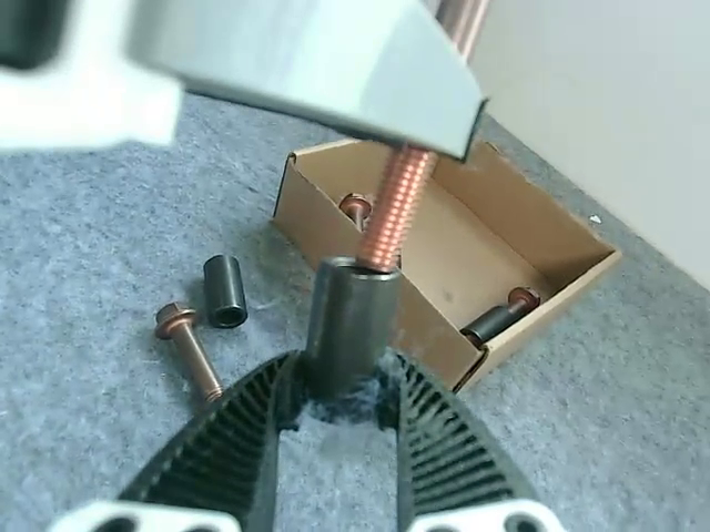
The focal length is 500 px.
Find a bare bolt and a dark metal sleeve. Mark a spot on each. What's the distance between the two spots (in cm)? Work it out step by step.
Bare bolt: pixel (175, 318), depth: about 22.0 cm
Dark metal sleeve: pixel (225, 302), depth: about 23.3 cm
Gap across the image: about 1.9 cm
Depth gap = 23.3 - 22.0 = 1.3 cm
Total distance = sqrt(gap across the image^2 + depth gap^2) = sqrt(1.9^2 + 1.3^2) = 2.3 cm
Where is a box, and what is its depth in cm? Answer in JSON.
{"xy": [489, 233], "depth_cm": 36.3}
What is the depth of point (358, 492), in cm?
20.8
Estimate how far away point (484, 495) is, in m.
0.081
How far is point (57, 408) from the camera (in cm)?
19.3
